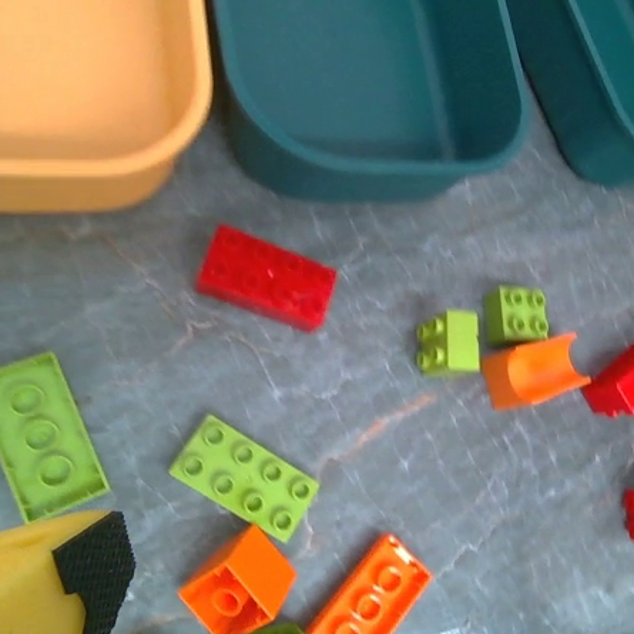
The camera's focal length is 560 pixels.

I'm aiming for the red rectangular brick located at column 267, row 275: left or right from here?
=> Left
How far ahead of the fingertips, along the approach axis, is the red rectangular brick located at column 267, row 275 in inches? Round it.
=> Approx. 7in
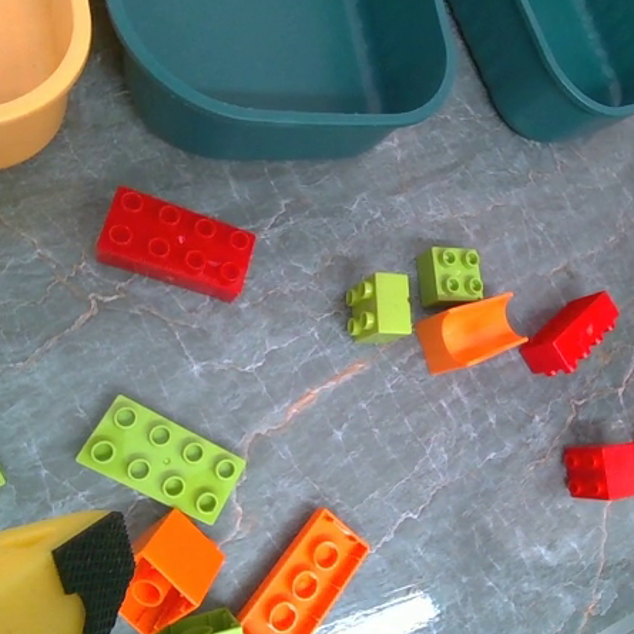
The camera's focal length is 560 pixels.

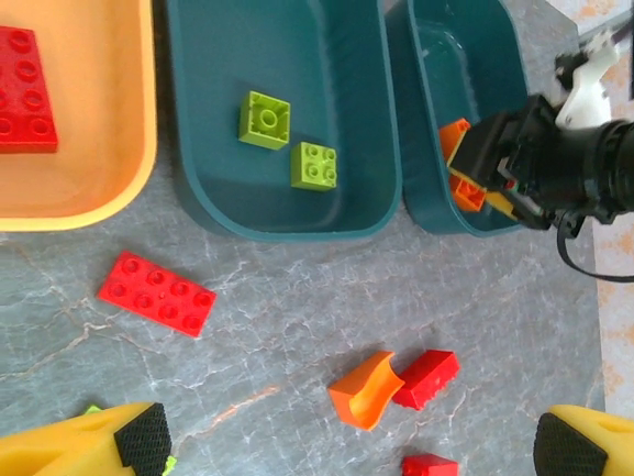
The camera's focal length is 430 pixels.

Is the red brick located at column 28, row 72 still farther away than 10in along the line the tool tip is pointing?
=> No
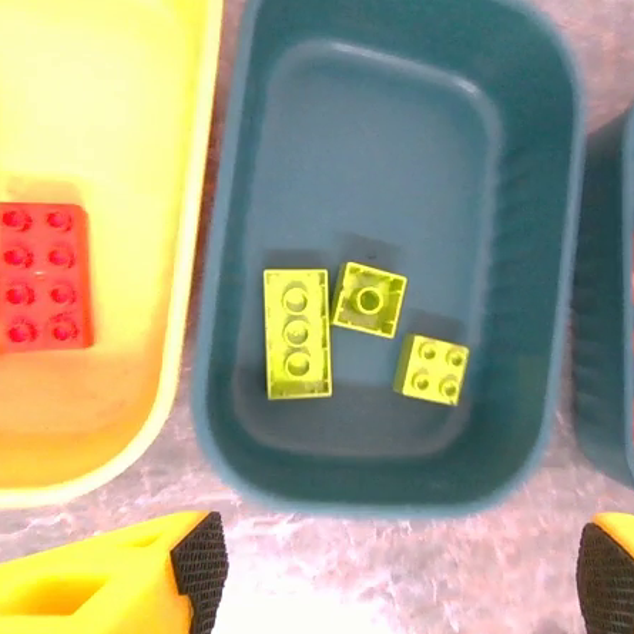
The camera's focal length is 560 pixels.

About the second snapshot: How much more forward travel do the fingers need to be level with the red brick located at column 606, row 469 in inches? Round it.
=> Approx. 8in
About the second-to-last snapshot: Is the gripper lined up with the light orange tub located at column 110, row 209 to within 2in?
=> No
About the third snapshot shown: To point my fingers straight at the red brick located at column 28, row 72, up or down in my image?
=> Up
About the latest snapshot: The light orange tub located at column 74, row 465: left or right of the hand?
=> Left
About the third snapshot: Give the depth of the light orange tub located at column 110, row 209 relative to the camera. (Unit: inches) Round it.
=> Approx. 8in
